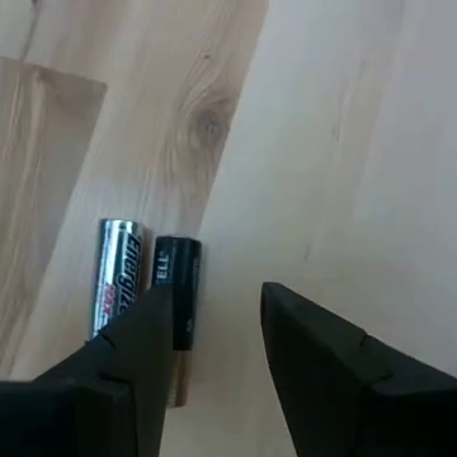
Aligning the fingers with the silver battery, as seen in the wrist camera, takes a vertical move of 0.1 inches up.
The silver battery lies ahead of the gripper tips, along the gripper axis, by 0.5 inches.
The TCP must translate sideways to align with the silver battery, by 1.1 inches left.
